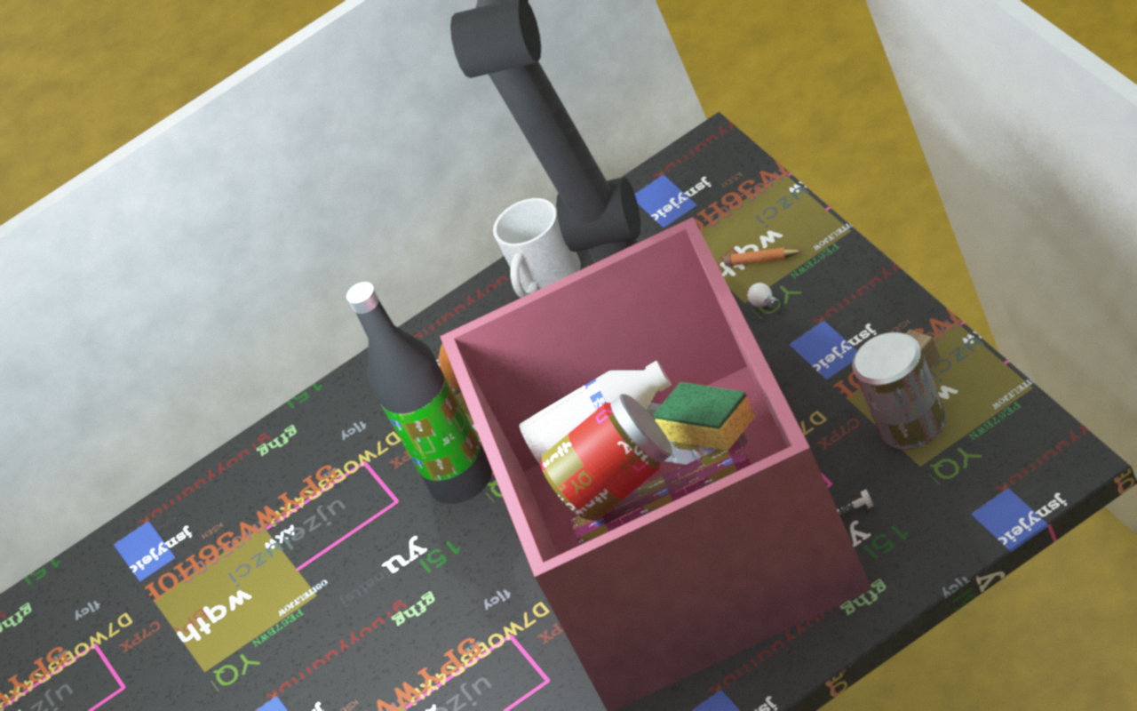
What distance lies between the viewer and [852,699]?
4611 mm

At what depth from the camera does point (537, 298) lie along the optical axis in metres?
3.775

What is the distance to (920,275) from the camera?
512.8 centimetres

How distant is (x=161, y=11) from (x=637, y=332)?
264.1 cm

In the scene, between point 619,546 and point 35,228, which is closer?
point 619,546

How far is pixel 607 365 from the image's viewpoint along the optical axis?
3857mm

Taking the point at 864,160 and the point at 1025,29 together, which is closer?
the point at 1025,29

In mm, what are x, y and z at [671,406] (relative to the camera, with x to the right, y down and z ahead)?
(106, 53, 3659)

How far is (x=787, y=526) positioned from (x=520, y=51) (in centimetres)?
57.8

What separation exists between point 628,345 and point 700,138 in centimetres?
45.9

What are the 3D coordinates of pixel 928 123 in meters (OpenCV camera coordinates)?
(0.445, -0.287, 4.359)

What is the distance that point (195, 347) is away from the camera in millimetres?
4169

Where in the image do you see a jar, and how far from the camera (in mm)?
(606, 457), 3547 mm

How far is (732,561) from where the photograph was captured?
354.3 centimetres

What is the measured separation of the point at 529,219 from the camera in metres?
4.133

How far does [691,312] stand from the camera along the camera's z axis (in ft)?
12.608

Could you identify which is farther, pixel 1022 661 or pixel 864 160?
pixel 864 160

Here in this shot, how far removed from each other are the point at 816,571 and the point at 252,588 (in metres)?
0.706

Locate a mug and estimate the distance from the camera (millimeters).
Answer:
(534, 245), 4064 millimeters
